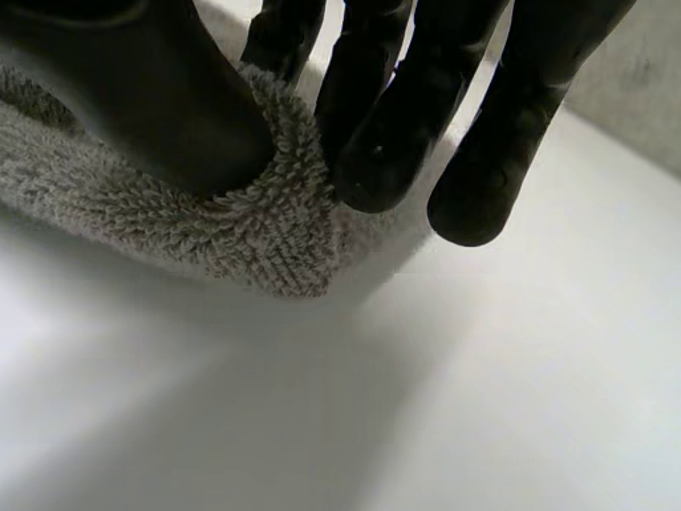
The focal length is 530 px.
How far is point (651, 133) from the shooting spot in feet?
1.97

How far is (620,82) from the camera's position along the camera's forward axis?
0.60 m

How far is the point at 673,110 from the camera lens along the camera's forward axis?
58.4 centimetres

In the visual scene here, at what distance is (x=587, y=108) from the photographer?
24.71 inches

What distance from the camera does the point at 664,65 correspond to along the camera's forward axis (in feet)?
1.89

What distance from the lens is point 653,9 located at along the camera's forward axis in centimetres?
56.5

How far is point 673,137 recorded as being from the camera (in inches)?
23.28

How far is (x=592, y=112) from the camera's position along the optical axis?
0.63 m
